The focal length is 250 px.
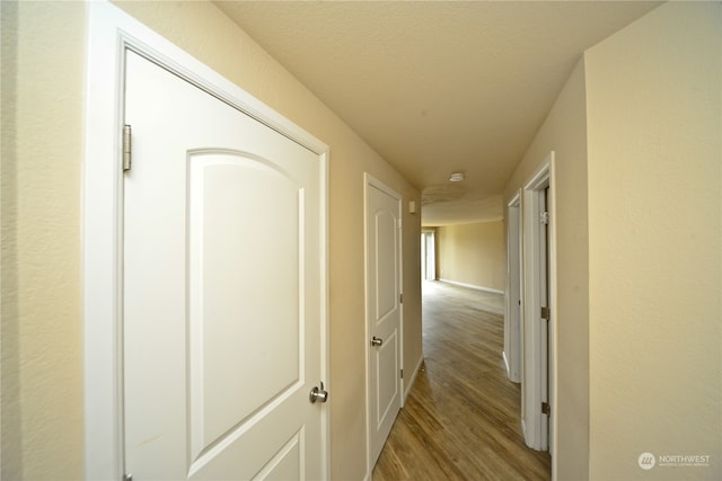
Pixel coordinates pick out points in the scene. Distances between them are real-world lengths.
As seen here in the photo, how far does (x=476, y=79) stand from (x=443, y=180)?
196 centimetres

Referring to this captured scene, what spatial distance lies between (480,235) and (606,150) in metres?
8.56

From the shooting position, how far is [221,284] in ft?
2.36

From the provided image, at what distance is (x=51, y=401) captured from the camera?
442 millimetres

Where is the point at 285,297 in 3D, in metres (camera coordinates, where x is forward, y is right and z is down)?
(0.97, -0.29, 0.22)

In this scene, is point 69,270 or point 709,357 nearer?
point 69,270

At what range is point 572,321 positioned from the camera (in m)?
1.08

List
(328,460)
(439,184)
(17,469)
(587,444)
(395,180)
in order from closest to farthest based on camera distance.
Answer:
(17,469) → (587,444) → (328,460) → (395,180) → (439,184)

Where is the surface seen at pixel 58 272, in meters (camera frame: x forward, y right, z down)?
(0.46, -0.55, 0.06)

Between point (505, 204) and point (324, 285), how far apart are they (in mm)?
2880

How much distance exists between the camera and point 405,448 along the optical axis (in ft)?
6.60

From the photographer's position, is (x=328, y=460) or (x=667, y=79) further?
(x=328, y=460)

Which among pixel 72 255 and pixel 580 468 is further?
pixel 580 468

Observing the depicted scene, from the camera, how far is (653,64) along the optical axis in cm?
83

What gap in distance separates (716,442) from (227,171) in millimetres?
1670

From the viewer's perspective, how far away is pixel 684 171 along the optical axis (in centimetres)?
79

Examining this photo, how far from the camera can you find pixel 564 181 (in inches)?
44.8

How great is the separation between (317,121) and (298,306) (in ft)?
2.88

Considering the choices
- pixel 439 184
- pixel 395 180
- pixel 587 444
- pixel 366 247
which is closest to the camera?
pixel 587 444

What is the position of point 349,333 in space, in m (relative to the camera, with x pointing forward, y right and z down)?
(1.48, -0.07, 0.55)

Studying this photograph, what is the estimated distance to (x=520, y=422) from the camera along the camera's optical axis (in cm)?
222

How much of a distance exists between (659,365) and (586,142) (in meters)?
0.79

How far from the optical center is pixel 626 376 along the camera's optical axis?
0.87 meters
